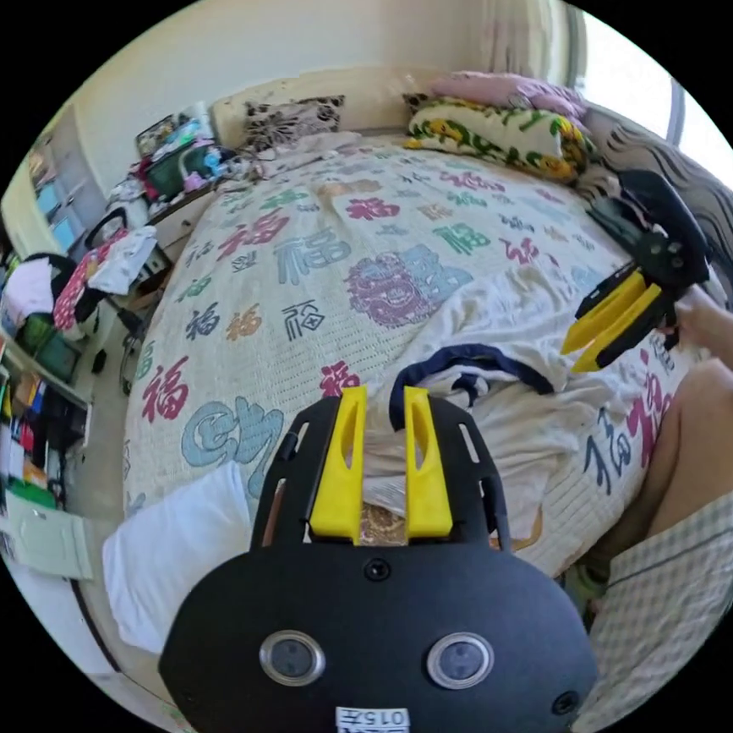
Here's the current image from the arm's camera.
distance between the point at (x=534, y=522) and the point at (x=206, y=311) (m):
0.596
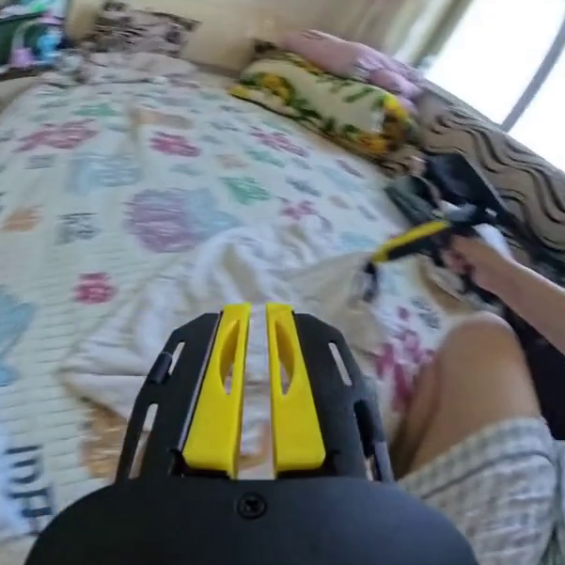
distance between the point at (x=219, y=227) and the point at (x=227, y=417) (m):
0.402
